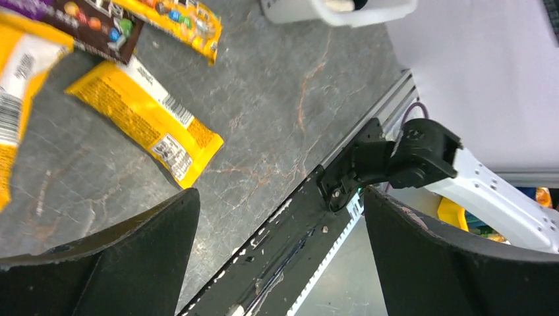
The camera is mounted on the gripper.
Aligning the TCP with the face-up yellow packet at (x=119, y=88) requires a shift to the left.
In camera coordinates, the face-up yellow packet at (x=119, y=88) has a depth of 8.8 inches.
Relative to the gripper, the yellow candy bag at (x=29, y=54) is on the left.
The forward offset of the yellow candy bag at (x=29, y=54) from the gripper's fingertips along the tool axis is 3.6 inches.
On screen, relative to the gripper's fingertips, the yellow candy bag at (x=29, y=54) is higher.
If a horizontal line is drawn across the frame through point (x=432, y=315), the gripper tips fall above it.
